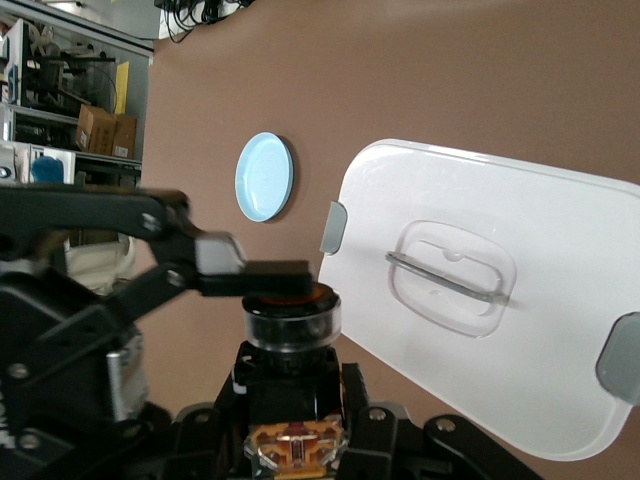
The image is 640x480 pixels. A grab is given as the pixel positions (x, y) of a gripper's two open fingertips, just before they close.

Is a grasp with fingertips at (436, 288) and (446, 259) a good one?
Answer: Yes

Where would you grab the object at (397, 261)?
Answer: [[438, 288], [447, 261]]

